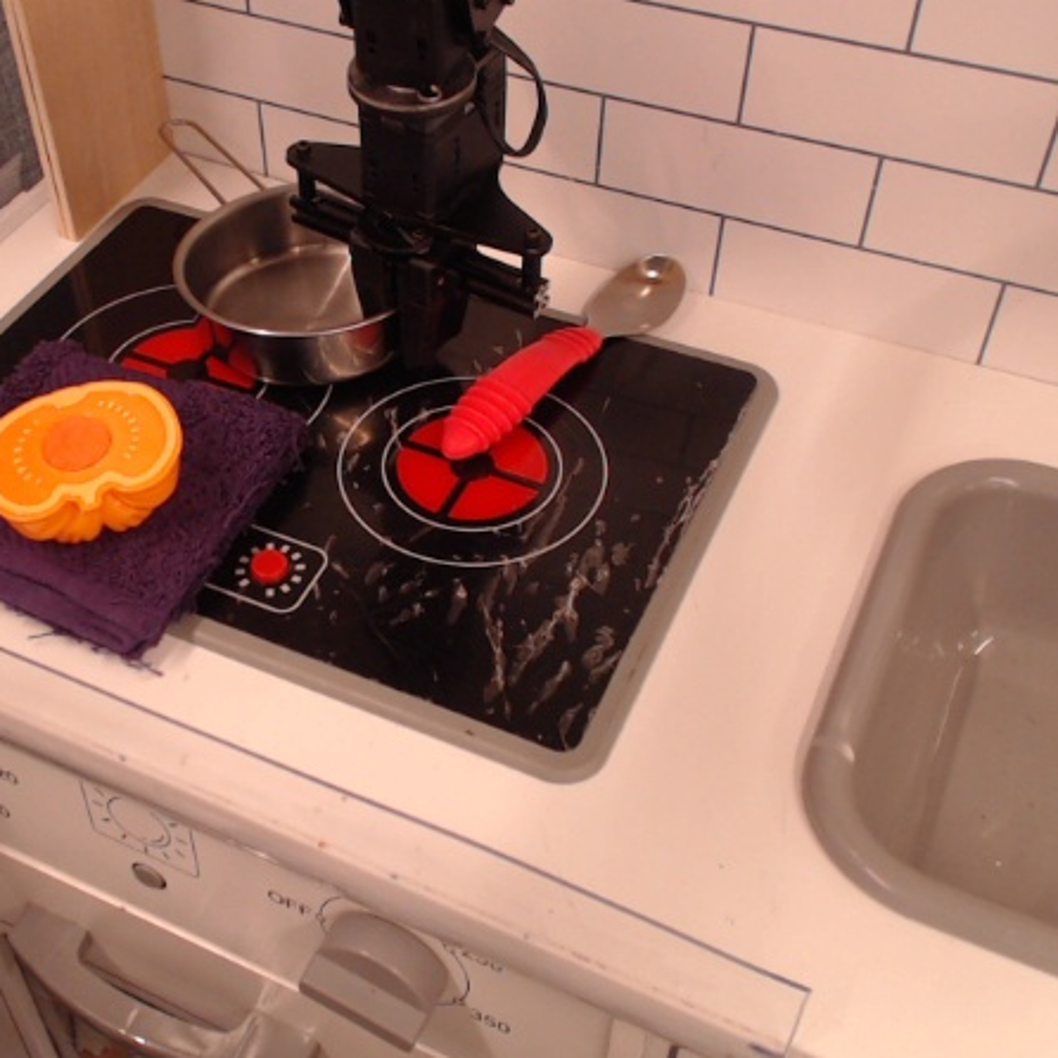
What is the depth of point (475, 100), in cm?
45.8
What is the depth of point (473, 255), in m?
0.484
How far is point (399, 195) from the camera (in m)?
0.467
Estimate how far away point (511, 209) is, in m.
0.471
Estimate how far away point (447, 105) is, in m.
0.434
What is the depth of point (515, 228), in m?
0.464
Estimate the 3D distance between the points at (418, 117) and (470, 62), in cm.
3.0
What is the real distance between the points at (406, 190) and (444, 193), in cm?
1.2
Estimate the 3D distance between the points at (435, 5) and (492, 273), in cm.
9.5
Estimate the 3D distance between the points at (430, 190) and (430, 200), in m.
0.004
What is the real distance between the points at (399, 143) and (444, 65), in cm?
3.2
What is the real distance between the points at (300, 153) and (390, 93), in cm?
6.6
